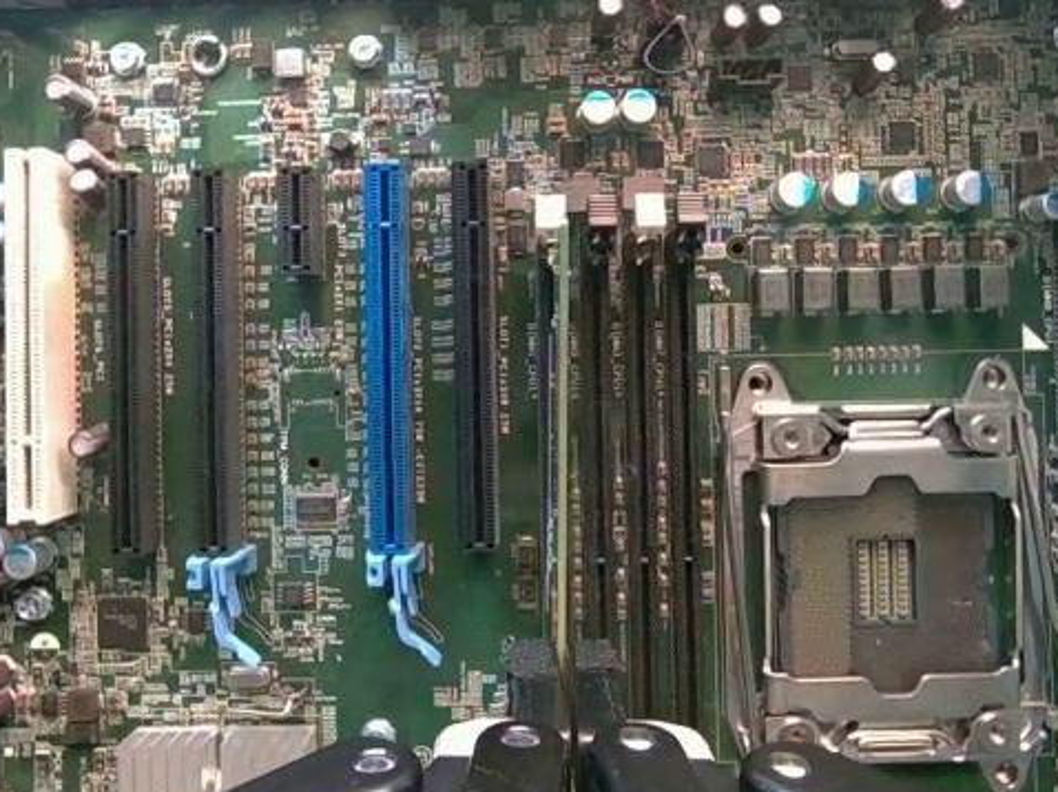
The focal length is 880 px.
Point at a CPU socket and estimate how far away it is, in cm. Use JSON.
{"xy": [893, 640], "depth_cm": 20.5}
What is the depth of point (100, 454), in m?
0.209
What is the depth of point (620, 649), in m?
0.206
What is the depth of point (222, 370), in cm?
20.6
